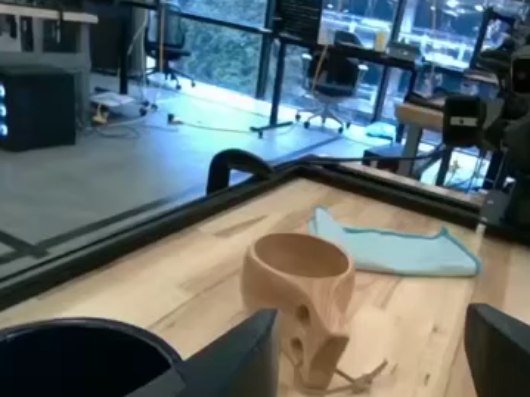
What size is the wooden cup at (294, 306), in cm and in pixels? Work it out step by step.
Real span ≈ 10.1 cm
Edge pixels: (290, 359), (301, 234)
Span in the image = √((301 - 290)² + (359 - 234)²) = 125 px
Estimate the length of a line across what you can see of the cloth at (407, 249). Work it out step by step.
Real span ≈ 20.9 cm
Edge pixels: (312, 233), (480, 262)
Span in the image = √((480 - 312)² + (262 - 233)²) = 170 px
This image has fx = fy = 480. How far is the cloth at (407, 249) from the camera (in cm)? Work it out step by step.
Distance = focal length × real span / span in the image = 480 × 20.9 / 170 = 59.0 cm
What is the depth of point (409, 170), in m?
2.129
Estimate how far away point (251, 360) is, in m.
0.080
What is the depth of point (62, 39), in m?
3.183
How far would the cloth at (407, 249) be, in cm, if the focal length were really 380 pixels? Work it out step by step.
Distance = focal length × real span / span in the image = 380 × 20.9 / 170 = 46.7 cm
